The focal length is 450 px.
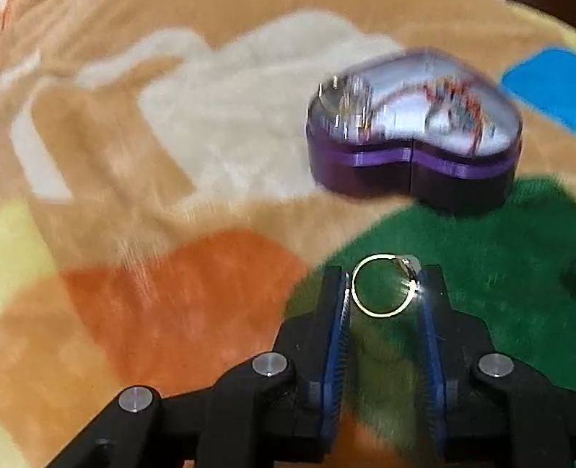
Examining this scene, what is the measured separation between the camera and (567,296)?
16.5 centimetres

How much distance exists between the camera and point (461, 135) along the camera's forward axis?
0.621 ft

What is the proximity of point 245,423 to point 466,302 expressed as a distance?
12.7 centimetres

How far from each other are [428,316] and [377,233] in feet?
0.318

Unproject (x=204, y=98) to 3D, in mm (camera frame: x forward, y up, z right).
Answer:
(251, 77, -51)

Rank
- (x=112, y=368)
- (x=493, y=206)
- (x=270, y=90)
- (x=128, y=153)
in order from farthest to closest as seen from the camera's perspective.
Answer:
(x=270, y=90)
(x=128, y=153)
(x=493, y=206)
(x=112, y=368)

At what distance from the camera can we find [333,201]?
0.681ft

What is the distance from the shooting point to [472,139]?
0.586ft

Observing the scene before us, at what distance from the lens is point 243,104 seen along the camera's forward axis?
250 mm

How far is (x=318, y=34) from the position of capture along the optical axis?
28.2cm

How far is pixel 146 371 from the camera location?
0.135 m

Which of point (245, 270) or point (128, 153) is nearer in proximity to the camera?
point (245, 270)

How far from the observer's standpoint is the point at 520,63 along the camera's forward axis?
26.1 cm

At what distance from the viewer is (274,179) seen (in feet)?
0.718

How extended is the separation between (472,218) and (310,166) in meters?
0.081

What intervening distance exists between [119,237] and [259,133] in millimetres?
100

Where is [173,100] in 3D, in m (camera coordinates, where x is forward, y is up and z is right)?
(0.248, 0.075, -0.070)

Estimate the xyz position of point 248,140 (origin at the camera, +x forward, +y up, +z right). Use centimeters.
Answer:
(23.4, 4.9, -2.2)

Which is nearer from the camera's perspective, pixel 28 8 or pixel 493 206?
pixel 493 206

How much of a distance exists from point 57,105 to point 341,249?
0.188 meters

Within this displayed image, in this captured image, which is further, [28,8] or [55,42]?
[28,8]

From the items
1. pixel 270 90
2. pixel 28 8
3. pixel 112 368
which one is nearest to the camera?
pixel 112 368

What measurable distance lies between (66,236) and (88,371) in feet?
0.200
